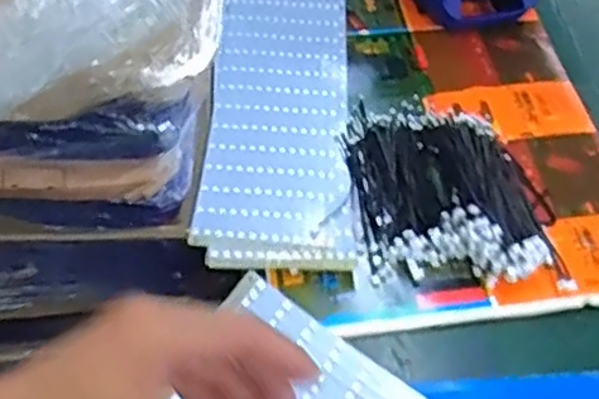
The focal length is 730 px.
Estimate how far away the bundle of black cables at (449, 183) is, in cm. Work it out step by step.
Endpoints: (359, 216), (554, 216)
Physical size ≈ 18.9 cm
Size in the image = 554 − 359 = 195 px
Distance = focal length × physical size / size in the image = 730 × 18.9 / 195 = 70.8 cm
